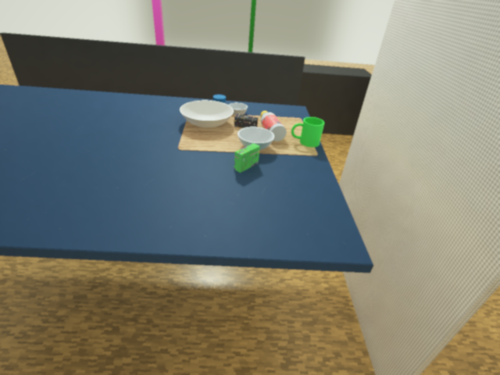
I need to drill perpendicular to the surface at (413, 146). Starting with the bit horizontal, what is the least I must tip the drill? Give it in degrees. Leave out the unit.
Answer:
0
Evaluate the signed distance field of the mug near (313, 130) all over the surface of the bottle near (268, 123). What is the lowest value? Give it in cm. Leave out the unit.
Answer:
1.5
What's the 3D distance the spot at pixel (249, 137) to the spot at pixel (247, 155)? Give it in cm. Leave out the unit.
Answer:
17.6
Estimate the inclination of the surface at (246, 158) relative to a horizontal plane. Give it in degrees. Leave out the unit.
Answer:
89
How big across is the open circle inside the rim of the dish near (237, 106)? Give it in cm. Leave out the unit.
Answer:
7.0
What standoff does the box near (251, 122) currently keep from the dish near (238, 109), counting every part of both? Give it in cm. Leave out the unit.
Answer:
6.6
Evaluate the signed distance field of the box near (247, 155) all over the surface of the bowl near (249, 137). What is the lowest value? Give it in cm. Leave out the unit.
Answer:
2.8
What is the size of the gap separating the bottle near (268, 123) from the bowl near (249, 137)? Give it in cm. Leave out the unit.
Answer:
1.0
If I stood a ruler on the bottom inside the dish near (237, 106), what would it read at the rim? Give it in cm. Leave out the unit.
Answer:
1.9
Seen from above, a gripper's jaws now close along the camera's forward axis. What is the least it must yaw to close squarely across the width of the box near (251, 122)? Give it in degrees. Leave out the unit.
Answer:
13
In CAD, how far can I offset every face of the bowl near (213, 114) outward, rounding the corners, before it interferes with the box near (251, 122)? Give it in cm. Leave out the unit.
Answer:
1.1
